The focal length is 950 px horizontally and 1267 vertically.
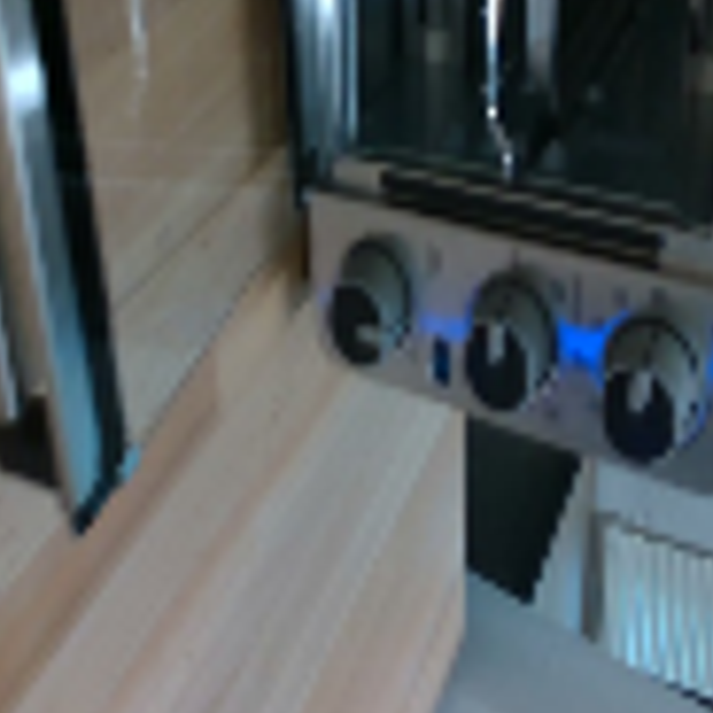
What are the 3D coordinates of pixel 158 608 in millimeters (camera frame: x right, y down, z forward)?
(-84, 80, 405)

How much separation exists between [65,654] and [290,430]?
0.165 metres

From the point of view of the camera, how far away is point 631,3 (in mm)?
509

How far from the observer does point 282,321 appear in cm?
46.7

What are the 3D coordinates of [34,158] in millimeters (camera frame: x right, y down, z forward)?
(-88, -41, 261)

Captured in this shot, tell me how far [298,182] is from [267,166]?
16 millimetres

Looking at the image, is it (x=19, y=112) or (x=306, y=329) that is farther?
(x=306, y=329)

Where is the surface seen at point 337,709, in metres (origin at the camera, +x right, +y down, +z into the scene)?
(-0.012, 0.164, 0.598)

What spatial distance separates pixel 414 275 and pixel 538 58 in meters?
0.088

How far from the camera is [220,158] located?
1.282 feet

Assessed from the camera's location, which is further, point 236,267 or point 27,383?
point 236,267

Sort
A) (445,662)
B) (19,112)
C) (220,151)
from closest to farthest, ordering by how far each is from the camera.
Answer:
(19,112)
(220,151)
(445,662)

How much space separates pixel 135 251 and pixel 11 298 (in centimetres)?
7.4

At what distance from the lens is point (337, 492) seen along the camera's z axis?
0.555 metres

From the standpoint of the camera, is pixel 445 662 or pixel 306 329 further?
pixel 445 662

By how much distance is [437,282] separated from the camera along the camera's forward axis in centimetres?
41.3

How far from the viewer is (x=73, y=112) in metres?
0.271

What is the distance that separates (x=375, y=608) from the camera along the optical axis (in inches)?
25.02

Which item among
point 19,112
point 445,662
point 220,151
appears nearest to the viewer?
point 19,112

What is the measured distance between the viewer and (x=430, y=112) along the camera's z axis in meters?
0.445

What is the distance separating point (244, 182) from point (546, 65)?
0.136 metres

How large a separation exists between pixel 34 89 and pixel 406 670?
20.52 inches

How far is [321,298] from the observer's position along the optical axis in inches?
17.47
